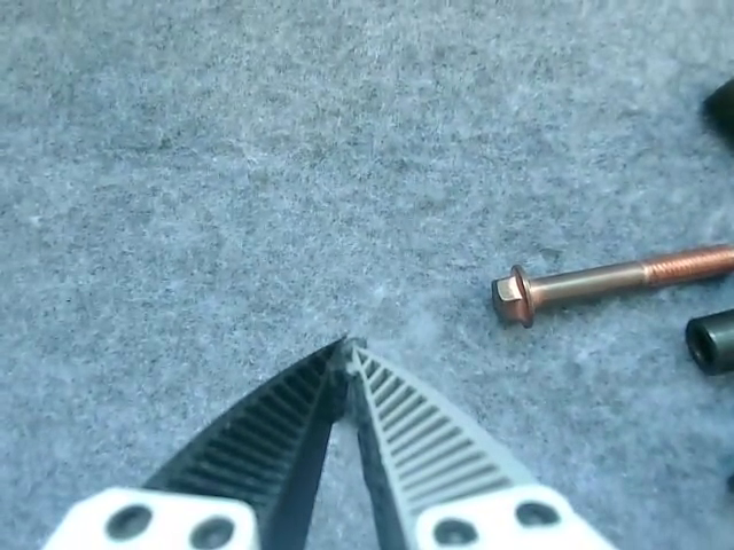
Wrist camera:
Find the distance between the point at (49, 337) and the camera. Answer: 201 millimeters
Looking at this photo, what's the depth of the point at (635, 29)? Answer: 176 millimeters
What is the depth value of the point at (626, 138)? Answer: 174 millimeters
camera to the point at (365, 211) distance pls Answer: 185 millimeters
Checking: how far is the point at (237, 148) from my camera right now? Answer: 195 millimeters
